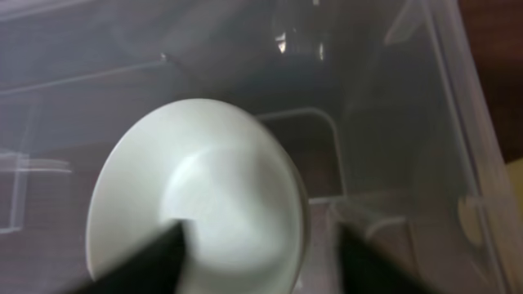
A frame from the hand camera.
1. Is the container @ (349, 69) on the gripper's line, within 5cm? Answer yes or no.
No.
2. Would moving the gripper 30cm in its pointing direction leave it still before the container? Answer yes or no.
No.
